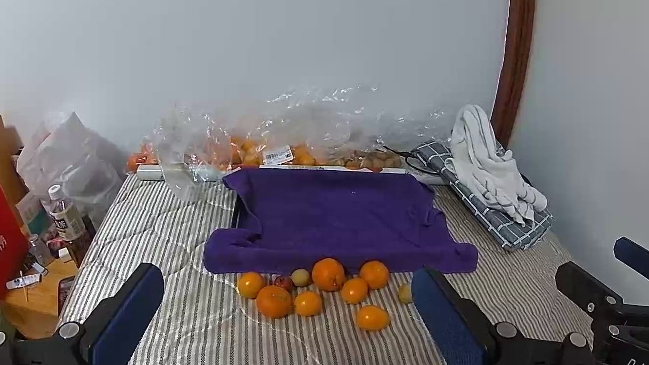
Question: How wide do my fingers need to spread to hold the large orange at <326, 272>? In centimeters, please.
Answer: 4.2 cm

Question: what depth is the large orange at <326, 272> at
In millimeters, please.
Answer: 350 mm

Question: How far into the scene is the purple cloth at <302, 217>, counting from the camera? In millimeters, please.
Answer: 481 mm

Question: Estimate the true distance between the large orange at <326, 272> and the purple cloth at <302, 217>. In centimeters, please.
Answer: 14.4 cm

